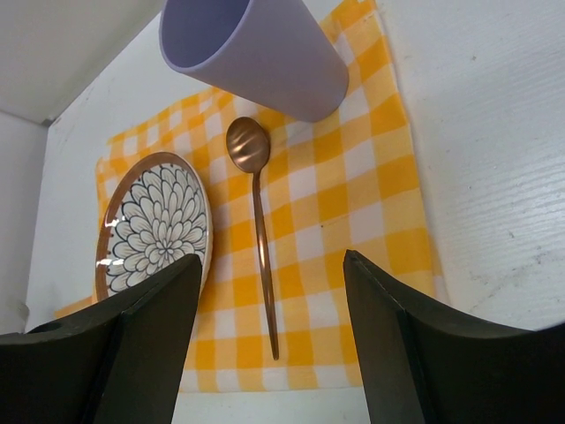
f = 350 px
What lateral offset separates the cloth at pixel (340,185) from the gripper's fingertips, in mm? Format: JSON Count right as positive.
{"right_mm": 47}
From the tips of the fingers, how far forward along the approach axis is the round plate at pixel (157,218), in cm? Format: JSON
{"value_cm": 17.5}
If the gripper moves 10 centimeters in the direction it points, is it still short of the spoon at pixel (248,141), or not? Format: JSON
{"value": true}
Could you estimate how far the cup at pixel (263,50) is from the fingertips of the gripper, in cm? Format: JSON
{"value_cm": 12.2}
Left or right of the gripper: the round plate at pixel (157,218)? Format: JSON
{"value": "left"}
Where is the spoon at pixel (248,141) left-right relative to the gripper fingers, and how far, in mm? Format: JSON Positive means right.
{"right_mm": -26}
